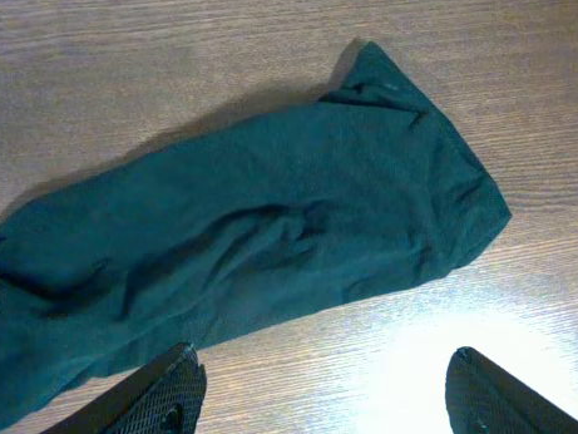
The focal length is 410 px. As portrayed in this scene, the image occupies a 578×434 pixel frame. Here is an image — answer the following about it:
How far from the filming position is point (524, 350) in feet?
0.97

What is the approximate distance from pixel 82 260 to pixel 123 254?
26 millimetres

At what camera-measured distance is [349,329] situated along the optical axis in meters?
0.29

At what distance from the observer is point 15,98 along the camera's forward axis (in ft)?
1.00

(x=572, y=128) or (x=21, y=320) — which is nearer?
(x=21, y=320)

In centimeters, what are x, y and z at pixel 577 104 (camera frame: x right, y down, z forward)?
(23.7, -9.2, 31.2)

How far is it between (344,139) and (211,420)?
215mm

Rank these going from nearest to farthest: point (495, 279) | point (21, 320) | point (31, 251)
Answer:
point (21, 320), point (31, 251), point (495, 279)

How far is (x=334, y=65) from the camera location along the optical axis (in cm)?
31.1

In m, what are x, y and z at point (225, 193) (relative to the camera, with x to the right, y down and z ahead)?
(-0.044, -0.016, 0.289)

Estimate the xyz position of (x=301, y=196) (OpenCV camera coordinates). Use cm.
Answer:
(1.0, -1.4, 28.6)

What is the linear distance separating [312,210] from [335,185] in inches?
0.93

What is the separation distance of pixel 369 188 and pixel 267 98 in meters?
0.10

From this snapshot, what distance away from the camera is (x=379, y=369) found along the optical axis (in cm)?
29.1

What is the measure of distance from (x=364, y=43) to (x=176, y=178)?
0.18m

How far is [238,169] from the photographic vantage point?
28.7cm

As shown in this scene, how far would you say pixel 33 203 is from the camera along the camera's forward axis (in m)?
0.28

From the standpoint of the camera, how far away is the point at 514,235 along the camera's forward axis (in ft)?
0.99

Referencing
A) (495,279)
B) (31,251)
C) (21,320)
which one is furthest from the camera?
(495,279)

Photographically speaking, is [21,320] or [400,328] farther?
[400,328]

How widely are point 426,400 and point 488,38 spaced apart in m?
0.29

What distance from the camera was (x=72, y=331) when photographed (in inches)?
9.97

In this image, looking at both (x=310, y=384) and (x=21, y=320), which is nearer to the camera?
(x=21, y=320)
